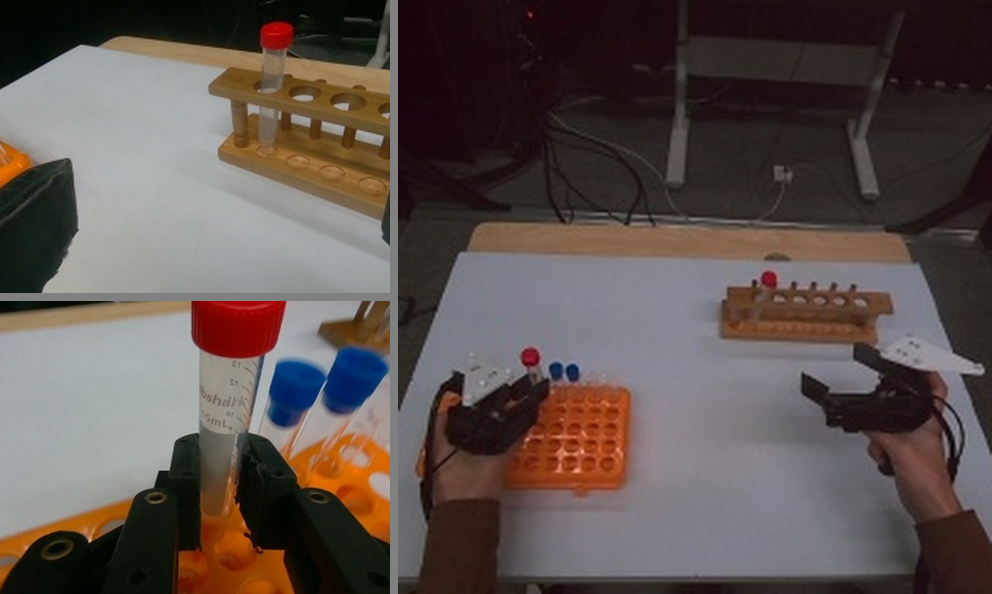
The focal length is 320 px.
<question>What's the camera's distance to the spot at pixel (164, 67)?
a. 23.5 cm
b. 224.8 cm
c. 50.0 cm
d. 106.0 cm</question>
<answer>c</answer>
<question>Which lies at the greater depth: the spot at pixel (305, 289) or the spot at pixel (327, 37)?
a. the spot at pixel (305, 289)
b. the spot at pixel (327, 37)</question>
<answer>b</answer>
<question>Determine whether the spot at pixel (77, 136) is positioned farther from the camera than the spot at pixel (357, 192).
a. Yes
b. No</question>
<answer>a</answer>
